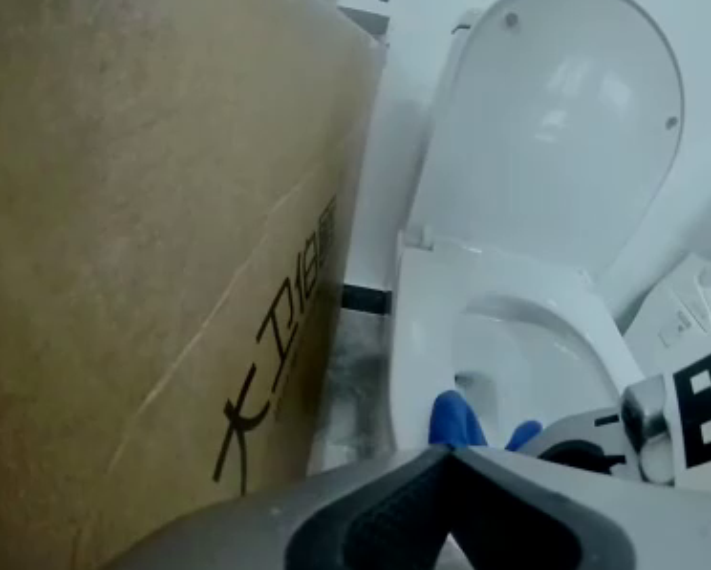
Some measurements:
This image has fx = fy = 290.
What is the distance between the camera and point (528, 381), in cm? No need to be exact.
Roughly 42 centimetres from the viewpoint.
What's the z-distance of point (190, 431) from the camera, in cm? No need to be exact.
Close to 12 centimetres.
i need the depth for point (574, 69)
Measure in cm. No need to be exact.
The depth is 24 centimetres.
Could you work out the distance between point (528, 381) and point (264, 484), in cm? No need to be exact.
Around 43 centimetres.
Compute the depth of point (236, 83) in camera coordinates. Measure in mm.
Close to 104 millimetres.
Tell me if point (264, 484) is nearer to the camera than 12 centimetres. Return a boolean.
false
